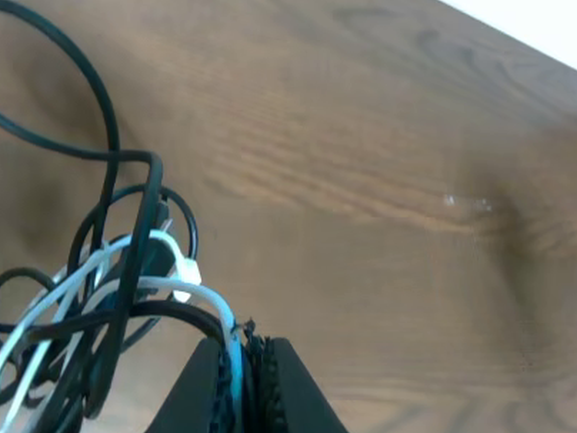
Q: Depth-wise, the spot at pixel (573,107) or the spot at pixel (137,33): which comes first?
A: the spot at pixel (137,33)
Q: How far is the spot at pixel (243,215) away from the spot at pixel (47,110)? Don't use digits.
A: eighteen centimetres
Q: The spot at pixel (502,320) and the spot at pixel (212,42): which is further from the camera?
A: the spot at pixel (502,320)
Q: Is the spot at pixel (47,110) at a shallower depth than the spot at pixel (243,215)?
A: yep
Q: For this image, is the spot at pixel (490,162) less than 200 centimetres away from the camera?
A: yep
Q: How far are the spot at pixel (212,42) and the spot at pixel (502,320) from each other? Don't use digits.
A: forty-five centimetres
